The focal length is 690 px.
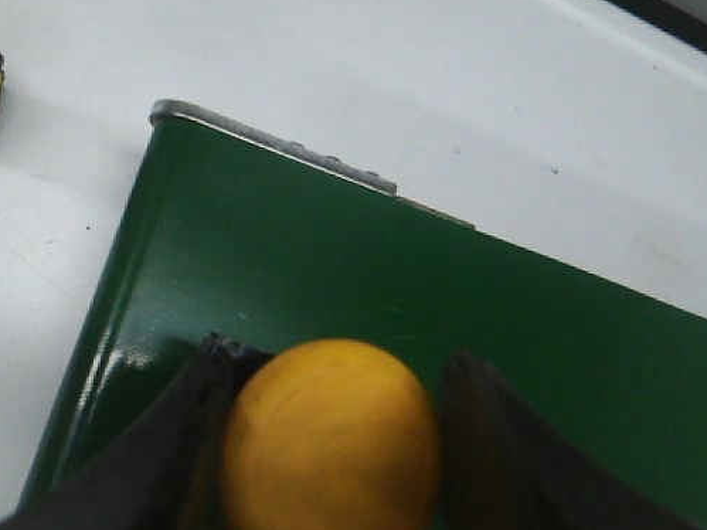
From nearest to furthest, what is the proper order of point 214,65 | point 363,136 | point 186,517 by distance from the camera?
point 186,517
point 214,65
point 363,136

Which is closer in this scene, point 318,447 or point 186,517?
point 186,517

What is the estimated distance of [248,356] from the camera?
0.488 ft

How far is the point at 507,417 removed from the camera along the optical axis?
0.100 meters

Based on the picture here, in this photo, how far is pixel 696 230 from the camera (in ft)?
1.235

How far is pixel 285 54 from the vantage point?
303mm

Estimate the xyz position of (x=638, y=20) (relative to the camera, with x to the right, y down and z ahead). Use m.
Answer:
(0.156, -0.134, 0.385)

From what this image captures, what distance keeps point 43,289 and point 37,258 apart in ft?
0.038

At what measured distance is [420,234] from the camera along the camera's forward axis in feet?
0.767

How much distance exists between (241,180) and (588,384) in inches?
5.54

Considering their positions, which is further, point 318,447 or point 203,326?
point 203,326

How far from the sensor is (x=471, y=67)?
1.113ft

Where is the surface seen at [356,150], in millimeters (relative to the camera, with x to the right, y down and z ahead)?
(1, -51, 309)

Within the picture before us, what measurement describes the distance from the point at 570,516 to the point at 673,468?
211mm

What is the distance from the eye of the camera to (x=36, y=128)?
26.0 cm

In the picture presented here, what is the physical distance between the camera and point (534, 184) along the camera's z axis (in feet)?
1.122

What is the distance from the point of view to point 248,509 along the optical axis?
110 mm

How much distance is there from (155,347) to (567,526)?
14.6 cm

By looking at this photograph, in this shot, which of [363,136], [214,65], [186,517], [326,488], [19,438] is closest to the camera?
[186,517]

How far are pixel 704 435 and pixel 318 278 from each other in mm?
161

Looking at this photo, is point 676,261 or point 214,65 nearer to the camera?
point 214,65

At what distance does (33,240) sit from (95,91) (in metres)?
0.063

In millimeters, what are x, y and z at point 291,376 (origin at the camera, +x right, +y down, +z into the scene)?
(-10, 19, 117)
